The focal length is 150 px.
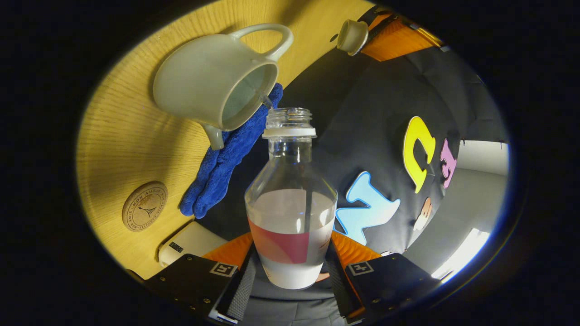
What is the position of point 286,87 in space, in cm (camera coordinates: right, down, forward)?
(-1.6, -26.0, 35.7)

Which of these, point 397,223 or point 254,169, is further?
point 397,223

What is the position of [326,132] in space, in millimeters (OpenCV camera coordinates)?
(90, -101, 359)

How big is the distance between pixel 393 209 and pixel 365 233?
0.148m

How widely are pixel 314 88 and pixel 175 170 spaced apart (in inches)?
15.81

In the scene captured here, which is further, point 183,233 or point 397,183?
point 397,183

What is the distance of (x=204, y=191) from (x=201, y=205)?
3.0cm

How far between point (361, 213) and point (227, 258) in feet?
1.399

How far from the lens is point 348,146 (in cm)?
36.5

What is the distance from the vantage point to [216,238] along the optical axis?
0.283 m

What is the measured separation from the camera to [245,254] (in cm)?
8.2

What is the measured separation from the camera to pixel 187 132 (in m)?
0.141

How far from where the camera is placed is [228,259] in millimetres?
72

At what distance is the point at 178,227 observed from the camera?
22.1 centimetres

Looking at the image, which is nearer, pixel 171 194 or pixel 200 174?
pixel 171 194

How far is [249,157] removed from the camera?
14.08 inches

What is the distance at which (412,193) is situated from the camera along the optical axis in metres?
0.421

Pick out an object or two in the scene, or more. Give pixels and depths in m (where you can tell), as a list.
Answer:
- teapot lid [352,36]
- clear water bottle [290,212]
- white teapot [203,85]
- blue towel [226,153]
- round cork coaster [144,212]
- white box [188,240]: 0.210 m
